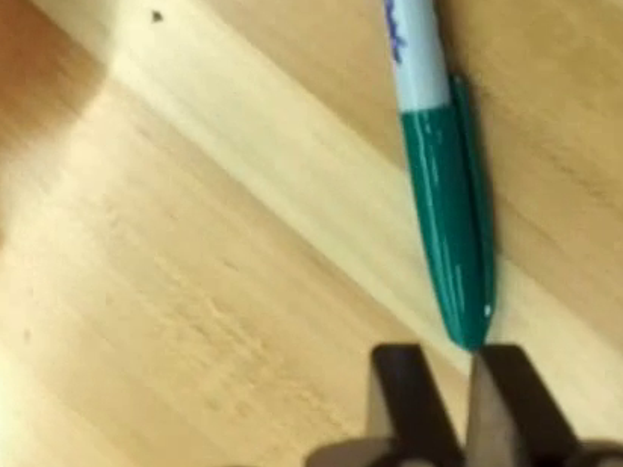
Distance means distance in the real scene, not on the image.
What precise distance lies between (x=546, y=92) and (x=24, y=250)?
0.132m

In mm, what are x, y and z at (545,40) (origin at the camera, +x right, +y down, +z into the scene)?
(46, -38, 226)

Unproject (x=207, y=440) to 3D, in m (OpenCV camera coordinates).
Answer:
(-0.026, 0.051, 0.270)

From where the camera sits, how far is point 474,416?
0.562ft

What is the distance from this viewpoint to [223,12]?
246 mm

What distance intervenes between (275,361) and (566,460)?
0.133 m

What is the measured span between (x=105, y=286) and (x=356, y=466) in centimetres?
14.4

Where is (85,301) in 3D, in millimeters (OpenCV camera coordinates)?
(-56, 17, 273)

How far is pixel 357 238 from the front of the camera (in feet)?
0.809

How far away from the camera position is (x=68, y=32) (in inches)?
10.21

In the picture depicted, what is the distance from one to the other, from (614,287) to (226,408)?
0.095 m

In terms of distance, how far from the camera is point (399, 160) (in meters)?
0.240

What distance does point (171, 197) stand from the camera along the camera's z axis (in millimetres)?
259

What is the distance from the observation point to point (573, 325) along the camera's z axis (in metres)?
0.236

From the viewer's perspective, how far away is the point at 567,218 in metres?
0.231

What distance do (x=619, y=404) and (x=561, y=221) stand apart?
4.1 centimetres

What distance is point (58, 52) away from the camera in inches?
10.28
